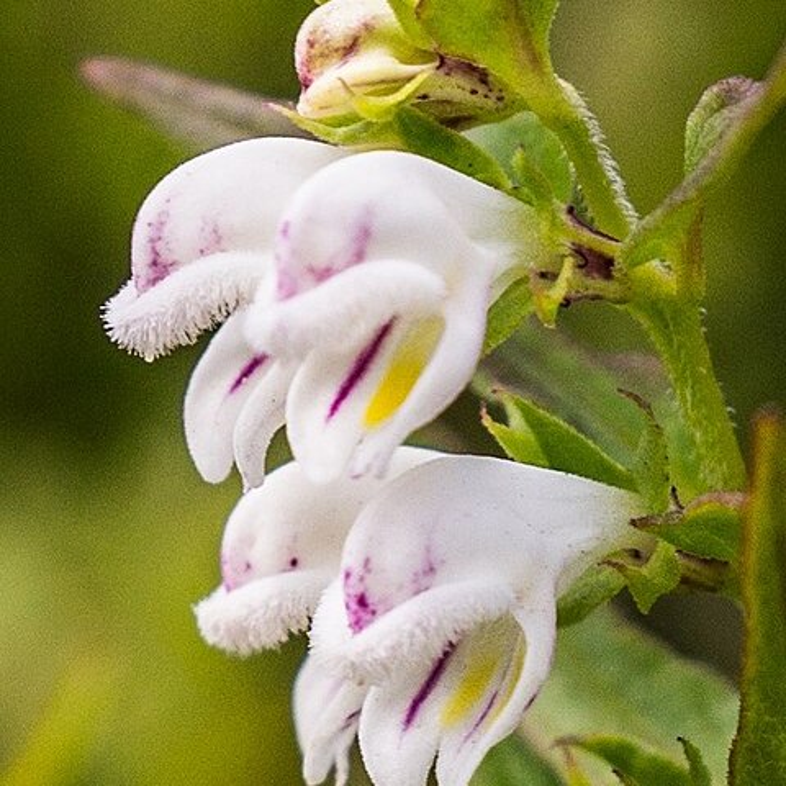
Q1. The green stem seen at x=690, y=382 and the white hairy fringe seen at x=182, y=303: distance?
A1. approx 0.7 in

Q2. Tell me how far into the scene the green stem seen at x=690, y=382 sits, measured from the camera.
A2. It's about 3.9 in away.

